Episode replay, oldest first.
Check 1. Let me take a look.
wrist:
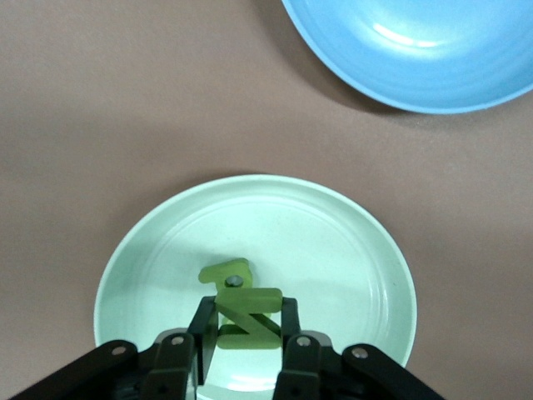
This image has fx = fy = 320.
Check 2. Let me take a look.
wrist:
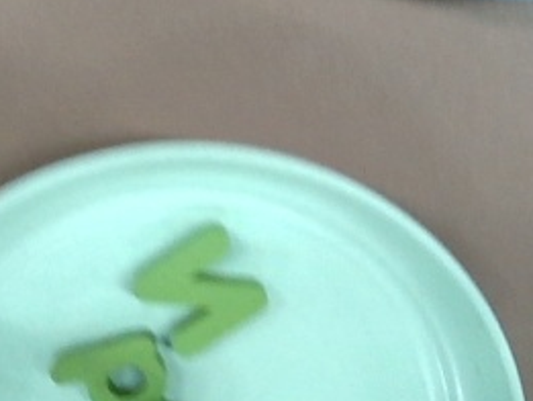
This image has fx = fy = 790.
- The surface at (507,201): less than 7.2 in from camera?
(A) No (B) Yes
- (A)
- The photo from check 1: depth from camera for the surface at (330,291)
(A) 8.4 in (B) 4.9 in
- (A)
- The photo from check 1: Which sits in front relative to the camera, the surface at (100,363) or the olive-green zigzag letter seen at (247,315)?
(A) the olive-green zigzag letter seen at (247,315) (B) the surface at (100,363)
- (B)
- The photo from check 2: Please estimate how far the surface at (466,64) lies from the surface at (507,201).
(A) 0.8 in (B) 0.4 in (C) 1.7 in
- (C)
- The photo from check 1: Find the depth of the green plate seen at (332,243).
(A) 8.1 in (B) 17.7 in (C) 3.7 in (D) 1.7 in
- (A)
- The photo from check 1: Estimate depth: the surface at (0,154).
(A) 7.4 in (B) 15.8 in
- (A)
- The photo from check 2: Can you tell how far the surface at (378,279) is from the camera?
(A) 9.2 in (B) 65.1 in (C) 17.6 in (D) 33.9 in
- (A)
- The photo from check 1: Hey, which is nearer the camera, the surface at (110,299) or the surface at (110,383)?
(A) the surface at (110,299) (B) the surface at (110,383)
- (B)
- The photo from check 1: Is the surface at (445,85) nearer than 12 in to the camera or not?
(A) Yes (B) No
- (A)
